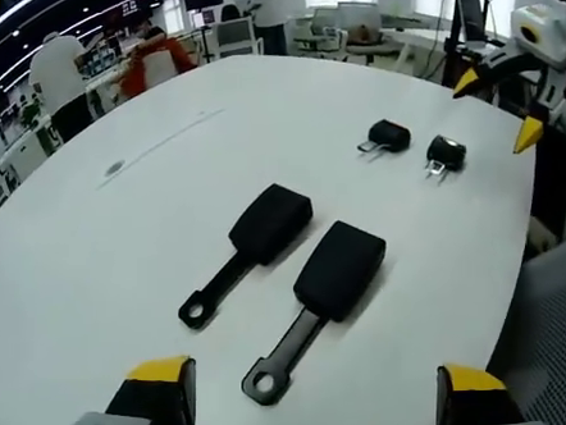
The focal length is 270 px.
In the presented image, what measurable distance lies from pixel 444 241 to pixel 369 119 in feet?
0.835

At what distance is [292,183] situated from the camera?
0.310 m

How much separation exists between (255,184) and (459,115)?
1.323ft

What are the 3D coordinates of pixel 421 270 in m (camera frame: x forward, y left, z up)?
(0.208, -0.119, -0.049)

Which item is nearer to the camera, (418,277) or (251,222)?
(418,277)

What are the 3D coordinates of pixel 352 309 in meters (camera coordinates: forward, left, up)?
(0.195, -0.053, -0.074)

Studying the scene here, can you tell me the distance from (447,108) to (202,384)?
577mm

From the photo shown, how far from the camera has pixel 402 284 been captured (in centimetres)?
20.2

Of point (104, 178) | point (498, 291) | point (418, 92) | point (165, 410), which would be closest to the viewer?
point (165, 410)

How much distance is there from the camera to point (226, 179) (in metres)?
0.332

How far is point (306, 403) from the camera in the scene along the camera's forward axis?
148 millimetres

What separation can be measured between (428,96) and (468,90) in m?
0.258

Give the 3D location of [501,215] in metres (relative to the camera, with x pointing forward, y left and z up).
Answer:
(0.236, -0.246, 0.002)

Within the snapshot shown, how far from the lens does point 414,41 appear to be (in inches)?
62.15

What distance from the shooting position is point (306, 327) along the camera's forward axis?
0.603ft

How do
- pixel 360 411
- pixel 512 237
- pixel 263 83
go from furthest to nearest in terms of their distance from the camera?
pixel 263 83
pixel 512 237
pixel 360 411

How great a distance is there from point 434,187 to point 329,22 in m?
3.763

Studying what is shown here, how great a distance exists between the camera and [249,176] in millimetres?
331

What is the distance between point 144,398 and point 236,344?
0.407ft

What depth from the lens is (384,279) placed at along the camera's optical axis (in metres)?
0.208

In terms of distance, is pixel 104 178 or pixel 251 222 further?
pixel 104 178

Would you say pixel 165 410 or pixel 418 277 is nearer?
pixel 165 410

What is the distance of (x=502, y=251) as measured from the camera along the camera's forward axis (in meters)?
0.205
